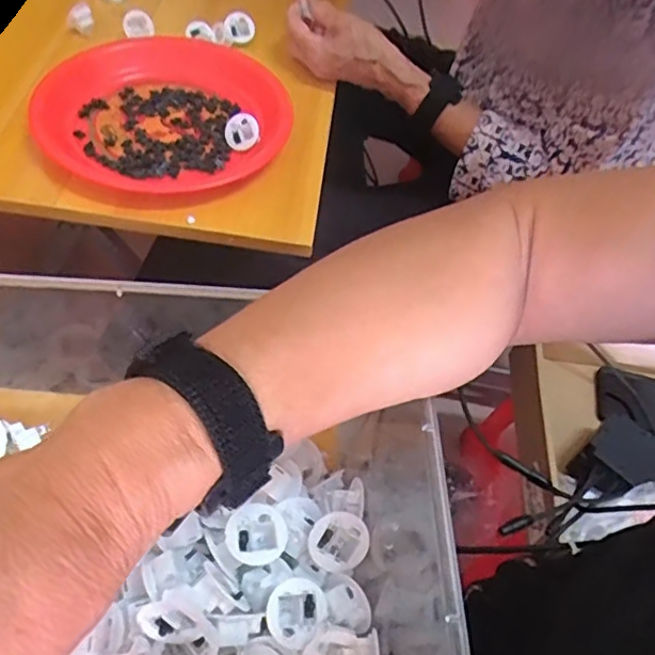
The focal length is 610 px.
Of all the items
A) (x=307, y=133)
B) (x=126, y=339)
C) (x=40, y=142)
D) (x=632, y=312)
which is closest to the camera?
(x=632, y=312)

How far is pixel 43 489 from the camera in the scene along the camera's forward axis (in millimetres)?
168

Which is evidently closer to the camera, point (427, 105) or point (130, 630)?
point (130, 630)

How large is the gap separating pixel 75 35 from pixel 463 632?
0.708 m

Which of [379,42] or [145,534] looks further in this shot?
[379,42]

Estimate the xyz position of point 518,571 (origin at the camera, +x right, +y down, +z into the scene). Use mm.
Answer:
(144, 183, 456)

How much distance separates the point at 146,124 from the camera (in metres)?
0.579

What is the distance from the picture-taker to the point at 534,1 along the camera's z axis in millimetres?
633

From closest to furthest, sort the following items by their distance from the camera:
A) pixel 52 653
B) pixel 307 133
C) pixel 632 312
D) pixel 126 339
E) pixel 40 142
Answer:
pixel 52 653
pixel 632 312
pixel 126 339
pixel 40 142
pixel 307 133

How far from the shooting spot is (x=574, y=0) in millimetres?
567

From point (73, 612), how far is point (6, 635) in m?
0.017

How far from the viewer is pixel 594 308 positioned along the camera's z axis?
0.841 ft

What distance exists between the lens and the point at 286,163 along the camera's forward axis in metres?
0.568

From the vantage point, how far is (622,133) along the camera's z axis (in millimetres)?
519

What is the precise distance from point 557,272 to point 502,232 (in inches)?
1.14

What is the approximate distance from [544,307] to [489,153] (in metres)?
0.373

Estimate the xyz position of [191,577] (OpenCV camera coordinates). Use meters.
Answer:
(-0.072, 0.132, 0.319)

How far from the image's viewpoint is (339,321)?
0.752 ft

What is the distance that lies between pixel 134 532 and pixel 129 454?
0.074 ft

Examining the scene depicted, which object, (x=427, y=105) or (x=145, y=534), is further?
(x=427, y=105)

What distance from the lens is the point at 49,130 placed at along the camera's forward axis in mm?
535

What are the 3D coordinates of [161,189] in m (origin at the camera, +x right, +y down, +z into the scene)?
(-0.145, -0.121, 0.530)

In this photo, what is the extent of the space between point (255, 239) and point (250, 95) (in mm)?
196
